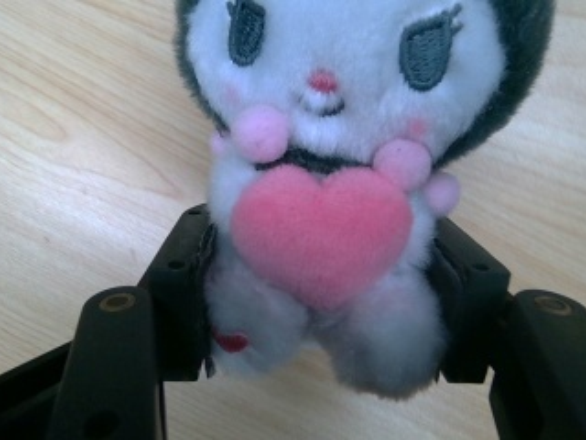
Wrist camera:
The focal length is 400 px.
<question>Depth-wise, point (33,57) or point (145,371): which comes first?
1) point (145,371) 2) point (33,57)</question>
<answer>1</answer>
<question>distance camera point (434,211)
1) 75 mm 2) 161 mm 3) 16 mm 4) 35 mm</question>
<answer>1</answer>
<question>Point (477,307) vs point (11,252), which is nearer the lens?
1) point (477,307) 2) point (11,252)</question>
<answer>1</answer>
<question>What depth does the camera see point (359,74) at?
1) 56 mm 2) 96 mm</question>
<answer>1</answer>
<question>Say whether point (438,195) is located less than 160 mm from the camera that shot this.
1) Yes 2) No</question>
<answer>1</answer>
